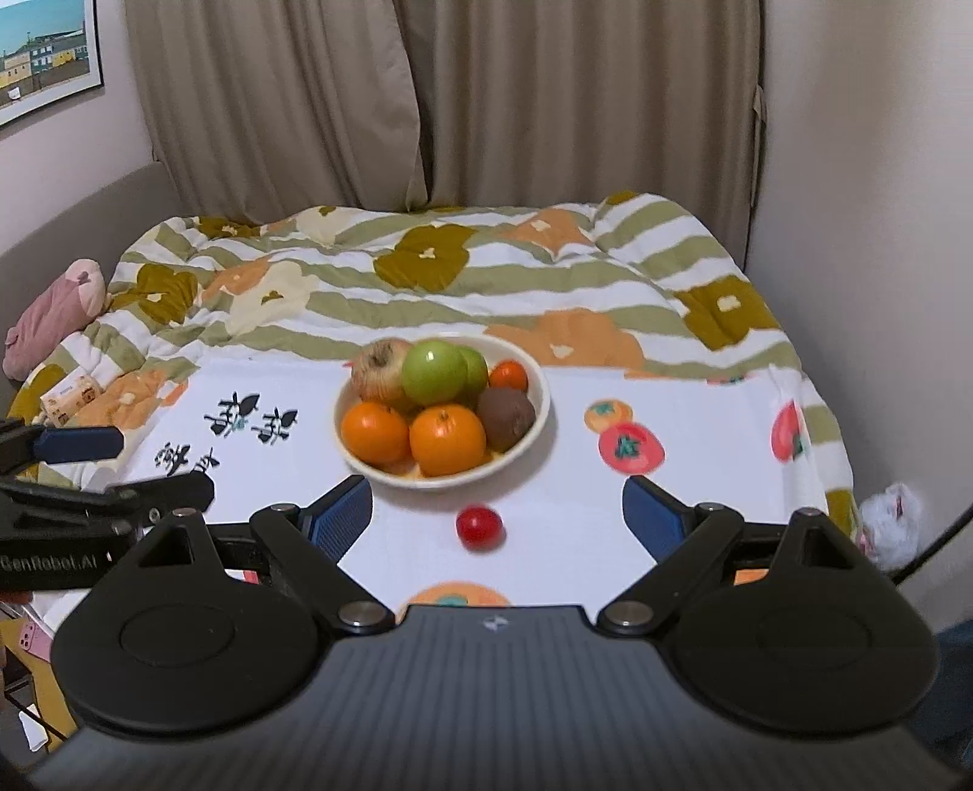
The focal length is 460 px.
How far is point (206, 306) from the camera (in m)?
1.022
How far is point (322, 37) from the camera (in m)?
1.026
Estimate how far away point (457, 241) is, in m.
1.052
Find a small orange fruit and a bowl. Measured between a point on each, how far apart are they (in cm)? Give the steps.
Small orange fruit: at (373, 429), depth ≈ 35.6 cm
Bowl: at (494, 350), depth ≈ 46.6 cm
Gap across the image ≈ 12.1 cm
Depth gap = 46.6 − 35.6 = 11.0 cm
Distance = √(gap across the image² + depth gap²) = √(12.1² + 11.0²) = 16.4 cm
